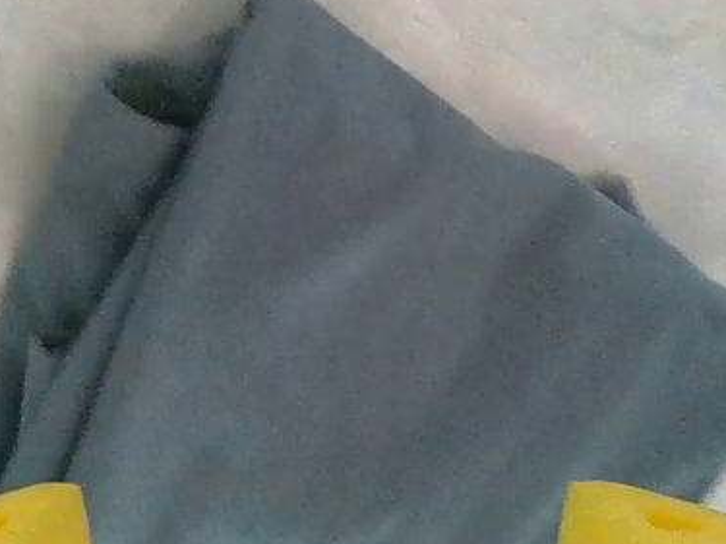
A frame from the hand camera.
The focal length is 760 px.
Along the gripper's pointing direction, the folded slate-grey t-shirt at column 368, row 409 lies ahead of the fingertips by 10.5cm.
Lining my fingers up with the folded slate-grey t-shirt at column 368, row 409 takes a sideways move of 1.4cm to the right.
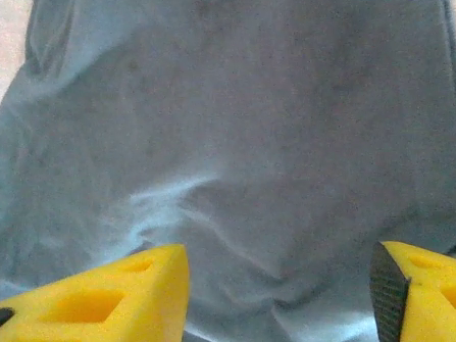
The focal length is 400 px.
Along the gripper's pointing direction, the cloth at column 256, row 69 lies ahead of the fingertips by 13.7cm.
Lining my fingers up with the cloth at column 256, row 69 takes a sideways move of 1.1cm to the left.
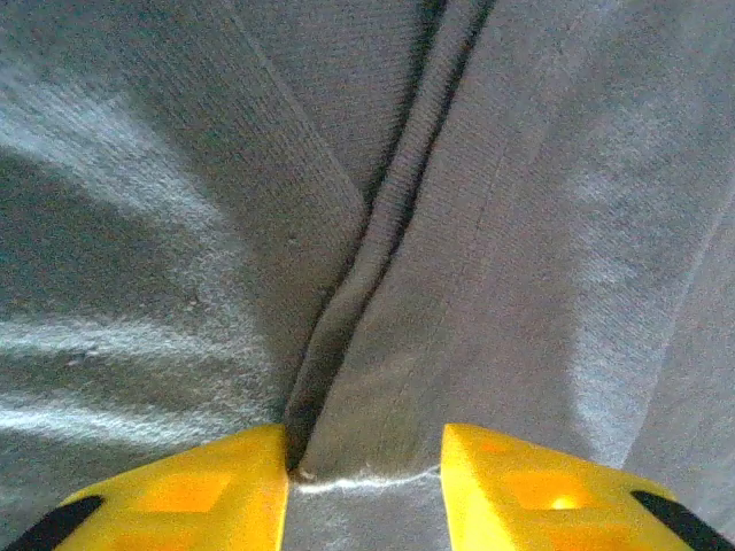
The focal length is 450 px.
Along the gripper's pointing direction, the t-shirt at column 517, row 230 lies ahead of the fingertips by 2.4cm.
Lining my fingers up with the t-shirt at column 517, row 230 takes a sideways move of 3.3cm to the right.
